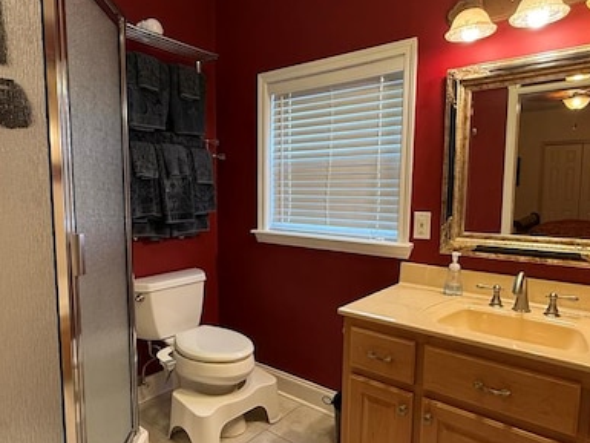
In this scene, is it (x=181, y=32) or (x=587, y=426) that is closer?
(x=587, y=426)

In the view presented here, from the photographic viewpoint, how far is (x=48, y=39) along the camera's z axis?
1165mm

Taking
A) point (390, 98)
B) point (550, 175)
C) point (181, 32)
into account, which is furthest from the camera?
point (181, 32)

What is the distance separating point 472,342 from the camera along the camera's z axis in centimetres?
113

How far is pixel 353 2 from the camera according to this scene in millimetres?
1946

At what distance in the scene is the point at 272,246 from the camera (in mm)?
2361

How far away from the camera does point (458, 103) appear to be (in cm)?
163

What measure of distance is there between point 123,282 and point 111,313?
0.59ft

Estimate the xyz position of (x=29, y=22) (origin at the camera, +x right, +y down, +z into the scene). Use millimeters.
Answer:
(-704, -530, 1125)

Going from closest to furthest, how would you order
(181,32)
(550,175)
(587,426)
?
(587,426) < (550,175) < (181,32)

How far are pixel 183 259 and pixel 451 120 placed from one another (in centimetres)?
170

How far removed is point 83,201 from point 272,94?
1.28m

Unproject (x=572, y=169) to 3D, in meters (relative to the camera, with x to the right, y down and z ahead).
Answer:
(1.03, -0.19, 1.41)

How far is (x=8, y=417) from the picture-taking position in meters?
1.11

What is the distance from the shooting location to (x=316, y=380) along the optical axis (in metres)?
2.21

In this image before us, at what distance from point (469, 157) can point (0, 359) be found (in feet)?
5.69

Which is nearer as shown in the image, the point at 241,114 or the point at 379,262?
the point at 379,262

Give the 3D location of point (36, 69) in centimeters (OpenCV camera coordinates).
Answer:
(-70, -41, 114)

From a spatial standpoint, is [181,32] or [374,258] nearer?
[374,258]

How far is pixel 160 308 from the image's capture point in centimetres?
213

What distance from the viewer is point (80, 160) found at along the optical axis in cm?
138

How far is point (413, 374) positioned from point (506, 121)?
3.45 ft

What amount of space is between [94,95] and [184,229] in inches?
37.5
